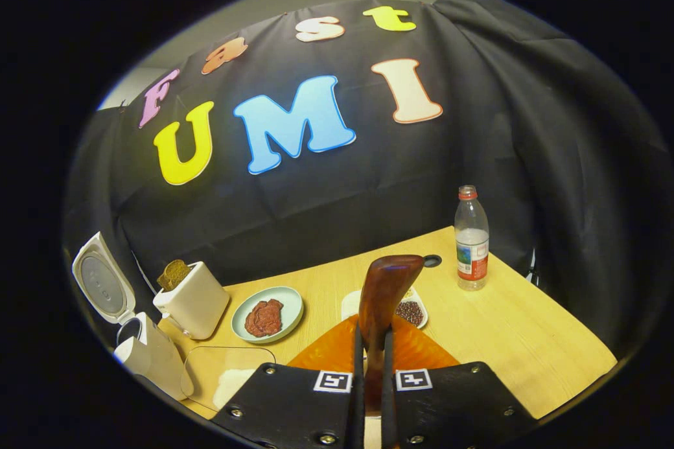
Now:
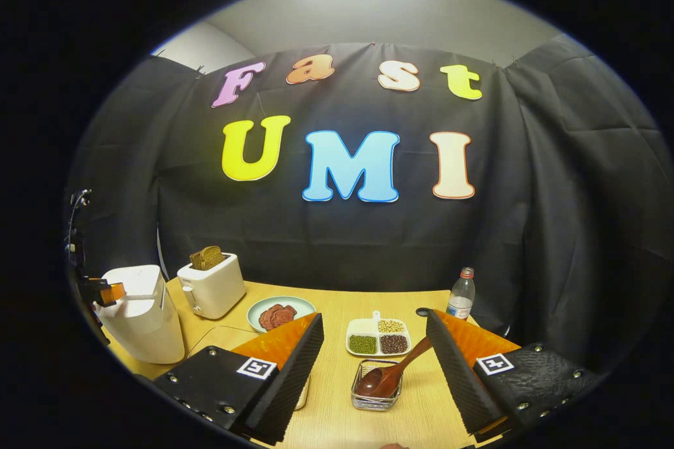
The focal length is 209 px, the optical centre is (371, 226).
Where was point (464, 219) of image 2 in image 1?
[442, 142]
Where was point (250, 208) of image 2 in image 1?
[204, 205]
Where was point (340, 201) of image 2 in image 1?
[292, 162]
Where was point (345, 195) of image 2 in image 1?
[295, 153]
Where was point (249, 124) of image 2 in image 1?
[175, 125]
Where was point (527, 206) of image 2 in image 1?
[506, 116]
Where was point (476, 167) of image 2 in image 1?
[434, 86]
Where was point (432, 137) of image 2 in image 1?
[374, 68]
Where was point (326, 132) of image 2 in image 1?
[254, 99]
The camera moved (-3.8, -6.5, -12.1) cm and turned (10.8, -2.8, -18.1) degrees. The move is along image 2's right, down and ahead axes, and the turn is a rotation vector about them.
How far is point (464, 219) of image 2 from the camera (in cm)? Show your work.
Same point in image 1: (442, 142)
Lens distortion: too large to triangulate
Depth ≈ 73.9 cm
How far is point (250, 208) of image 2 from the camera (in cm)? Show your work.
Same point in image 1: (204, 205)
Lens distortion: too large to triangulate
Depth ≈ 71.4 cm
